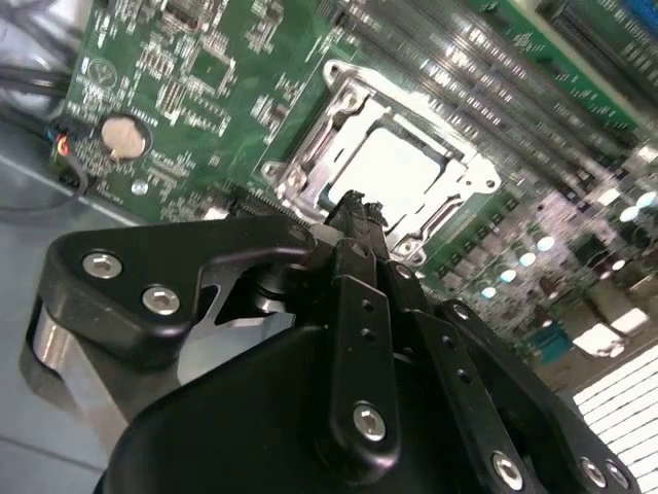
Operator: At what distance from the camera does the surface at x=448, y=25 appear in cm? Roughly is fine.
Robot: Around 16 centimetres
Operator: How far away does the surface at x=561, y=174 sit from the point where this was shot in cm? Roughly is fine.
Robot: Around 20 centimetres
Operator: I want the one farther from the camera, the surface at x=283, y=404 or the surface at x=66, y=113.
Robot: The surface at x=66, y=113
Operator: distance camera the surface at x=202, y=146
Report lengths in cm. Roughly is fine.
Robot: Around 20 centimetres
